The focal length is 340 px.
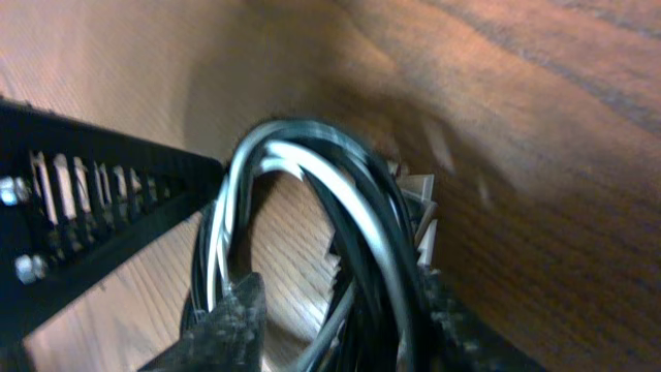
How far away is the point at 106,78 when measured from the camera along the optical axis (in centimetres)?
23.4

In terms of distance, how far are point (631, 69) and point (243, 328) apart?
10.6 cm

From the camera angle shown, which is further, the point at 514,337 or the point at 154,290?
the point at 154,290

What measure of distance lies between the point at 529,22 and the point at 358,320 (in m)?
0.090

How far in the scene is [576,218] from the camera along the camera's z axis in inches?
3.18

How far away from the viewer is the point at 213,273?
132 millimetres

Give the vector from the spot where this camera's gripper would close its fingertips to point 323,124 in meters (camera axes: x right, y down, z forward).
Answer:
(-0.001, -0.053, 0.008)

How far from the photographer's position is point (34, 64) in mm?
330

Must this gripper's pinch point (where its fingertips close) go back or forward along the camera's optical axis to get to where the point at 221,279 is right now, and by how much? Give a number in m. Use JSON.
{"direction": "forward", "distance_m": 0.037}

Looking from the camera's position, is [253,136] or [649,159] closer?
[649,159]

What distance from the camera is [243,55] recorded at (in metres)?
0.152

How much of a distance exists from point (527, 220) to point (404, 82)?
0.054 m

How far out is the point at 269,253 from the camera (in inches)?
5.47

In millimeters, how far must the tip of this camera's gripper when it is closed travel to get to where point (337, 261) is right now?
26

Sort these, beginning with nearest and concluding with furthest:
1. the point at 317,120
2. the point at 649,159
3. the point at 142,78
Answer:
the point at 649,159
the point at 317,120
the point at 142,78

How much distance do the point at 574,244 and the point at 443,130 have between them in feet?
0.145

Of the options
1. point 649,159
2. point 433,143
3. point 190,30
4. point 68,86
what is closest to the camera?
point 649,159

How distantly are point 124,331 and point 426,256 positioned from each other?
0.691ft

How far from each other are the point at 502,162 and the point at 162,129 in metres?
0.175

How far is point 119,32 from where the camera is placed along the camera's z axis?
0.225m

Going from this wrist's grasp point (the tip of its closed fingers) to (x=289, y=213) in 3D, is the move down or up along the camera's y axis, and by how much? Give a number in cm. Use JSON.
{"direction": "up", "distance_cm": 2.3}

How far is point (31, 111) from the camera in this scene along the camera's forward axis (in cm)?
8.4

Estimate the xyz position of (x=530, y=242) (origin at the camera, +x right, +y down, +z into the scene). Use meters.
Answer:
(0.053, 0.015, 0.086)

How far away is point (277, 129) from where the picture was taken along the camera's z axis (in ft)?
0.367

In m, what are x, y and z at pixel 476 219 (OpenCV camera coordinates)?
(0.042, 0.010, 0.094)

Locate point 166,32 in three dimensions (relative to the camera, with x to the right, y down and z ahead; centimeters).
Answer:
(-9.2, -8.7, 19.0)
